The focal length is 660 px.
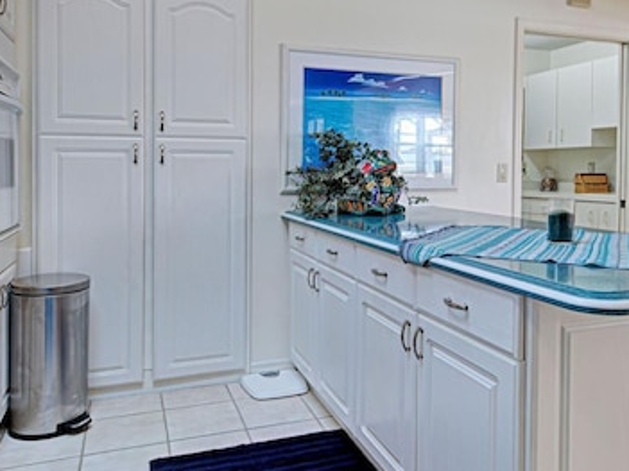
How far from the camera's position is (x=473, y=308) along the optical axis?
5.29ft

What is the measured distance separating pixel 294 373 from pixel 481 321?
218 cm

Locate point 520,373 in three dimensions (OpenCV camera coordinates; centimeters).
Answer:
(46, 31, 143)

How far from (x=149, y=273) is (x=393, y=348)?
68.0 inches

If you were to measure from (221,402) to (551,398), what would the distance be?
222 centimetres

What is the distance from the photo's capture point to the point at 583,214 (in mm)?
5064

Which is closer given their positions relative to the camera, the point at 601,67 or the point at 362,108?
the point at 362,108

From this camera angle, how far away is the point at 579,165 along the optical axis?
5990 millimetres

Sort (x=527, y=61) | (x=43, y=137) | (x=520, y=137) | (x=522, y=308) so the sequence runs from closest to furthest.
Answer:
(x=522, y=308) < (x=43, y=137) < (x=520, y=137) < (x=527, y=61)

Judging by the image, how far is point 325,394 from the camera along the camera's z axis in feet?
9.71

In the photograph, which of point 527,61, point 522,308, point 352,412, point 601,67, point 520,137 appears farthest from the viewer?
point 527,61

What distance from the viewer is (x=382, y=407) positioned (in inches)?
88.5

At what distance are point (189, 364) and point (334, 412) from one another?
40.8 inches

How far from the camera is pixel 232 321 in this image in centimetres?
362

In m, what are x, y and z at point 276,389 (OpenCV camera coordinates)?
(-0.18, 0.77, 3.42)

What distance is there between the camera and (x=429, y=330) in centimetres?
187

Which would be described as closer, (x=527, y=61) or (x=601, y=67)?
(x=601, y=67)

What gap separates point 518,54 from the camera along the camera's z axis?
4025mm

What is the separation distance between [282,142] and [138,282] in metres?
1.03

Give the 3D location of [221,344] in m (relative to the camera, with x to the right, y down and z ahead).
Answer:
(-0.48, 0.57, 3.61)

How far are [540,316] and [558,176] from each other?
541 centimetres

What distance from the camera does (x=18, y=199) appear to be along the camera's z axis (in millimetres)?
3250

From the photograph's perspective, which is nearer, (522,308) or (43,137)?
(522,308)
